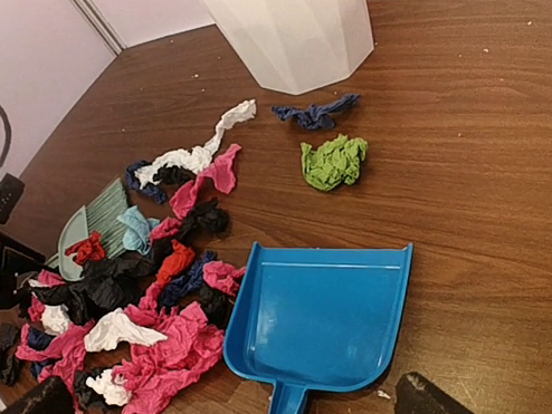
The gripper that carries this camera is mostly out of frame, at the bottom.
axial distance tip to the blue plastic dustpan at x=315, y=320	0.137 metres.
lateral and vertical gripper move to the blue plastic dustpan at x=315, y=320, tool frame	Right: 0.060 metres; down: 0.092 metres.
